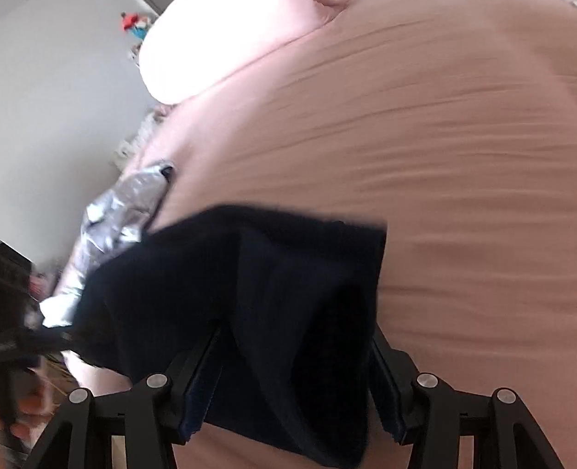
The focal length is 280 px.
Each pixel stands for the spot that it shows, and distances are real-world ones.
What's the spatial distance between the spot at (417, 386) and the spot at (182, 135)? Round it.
75 centimetres
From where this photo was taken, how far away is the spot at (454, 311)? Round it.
12 centimetres
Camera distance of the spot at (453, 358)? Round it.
10 centimetres
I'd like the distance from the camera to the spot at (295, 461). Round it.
11 centimetres
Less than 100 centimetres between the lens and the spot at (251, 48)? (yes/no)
Yes
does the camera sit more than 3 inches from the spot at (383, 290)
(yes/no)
Yes
